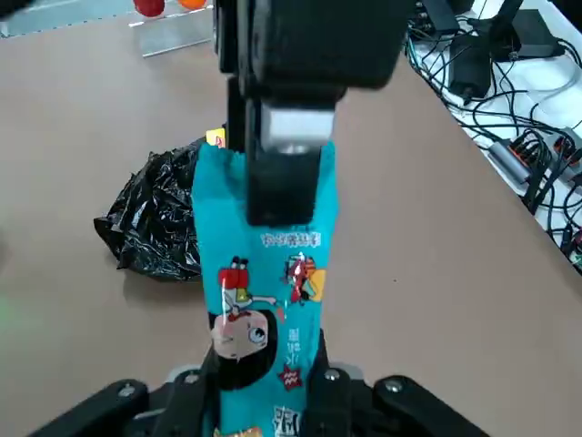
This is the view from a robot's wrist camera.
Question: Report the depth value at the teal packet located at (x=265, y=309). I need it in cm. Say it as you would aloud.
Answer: eleven centimetres

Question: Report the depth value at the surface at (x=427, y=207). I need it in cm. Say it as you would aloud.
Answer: sixty-six centimetres

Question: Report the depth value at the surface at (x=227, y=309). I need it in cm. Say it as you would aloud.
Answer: eleven centimetres

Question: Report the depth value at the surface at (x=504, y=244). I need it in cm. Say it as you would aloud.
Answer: sixty-two centimetres

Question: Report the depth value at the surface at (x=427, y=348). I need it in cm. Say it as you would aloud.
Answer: fifty-three centimetres

